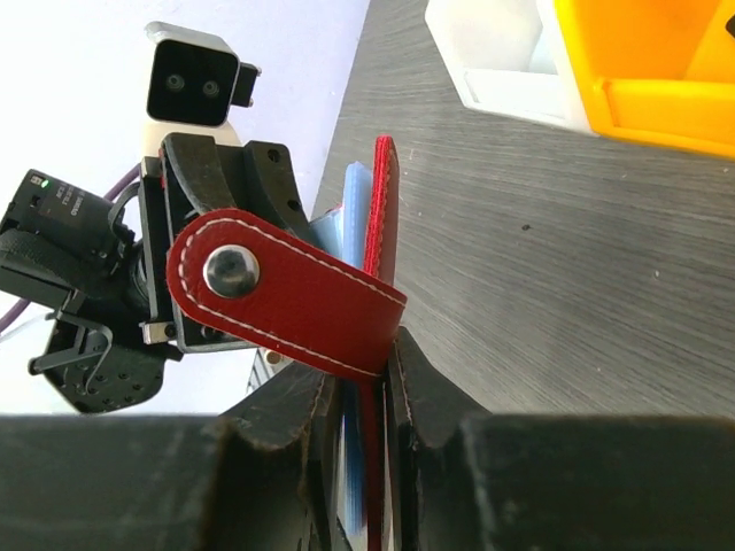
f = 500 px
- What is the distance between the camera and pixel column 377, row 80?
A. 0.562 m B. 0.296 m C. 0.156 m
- A.
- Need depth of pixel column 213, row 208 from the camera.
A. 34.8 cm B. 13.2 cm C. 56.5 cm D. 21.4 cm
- D.
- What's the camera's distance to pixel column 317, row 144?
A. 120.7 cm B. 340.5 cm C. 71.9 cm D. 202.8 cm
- C.
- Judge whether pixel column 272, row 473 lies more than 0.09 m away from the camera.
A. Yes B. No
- B.
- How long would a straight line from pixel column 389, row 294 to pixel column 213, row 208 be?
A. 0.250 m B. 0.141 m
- B.
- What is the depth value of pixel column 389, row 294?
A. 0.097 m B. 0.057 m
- A.
